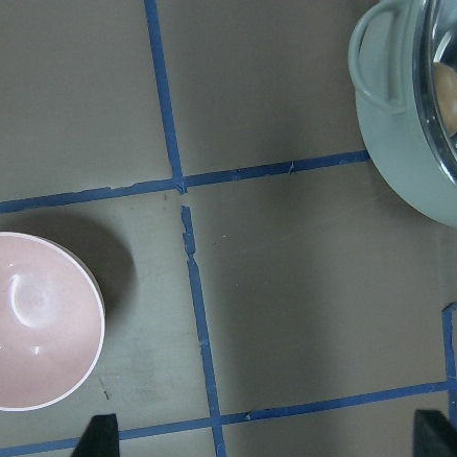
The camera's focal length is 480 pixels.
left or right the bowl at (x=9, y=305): Left.
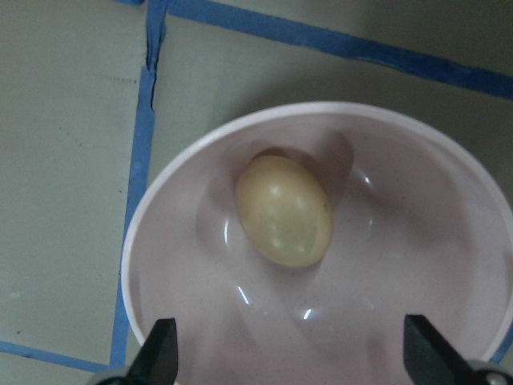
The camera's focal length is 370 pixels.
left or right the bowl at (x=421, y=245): Right.
